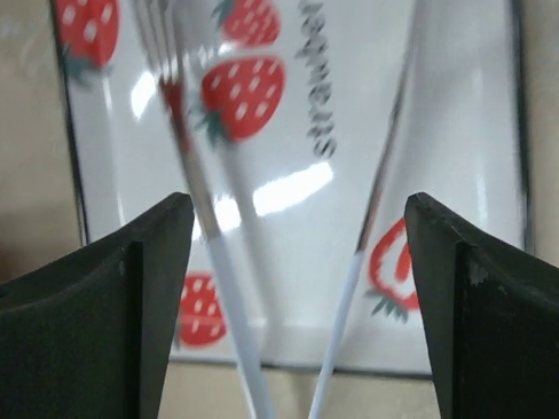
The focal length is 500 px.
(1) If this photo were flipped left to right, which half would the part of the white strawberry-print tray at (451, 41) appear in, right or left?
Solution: Left
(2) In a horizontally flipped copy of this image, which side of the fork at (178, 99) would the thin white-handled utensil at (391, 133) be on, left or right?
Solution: Left
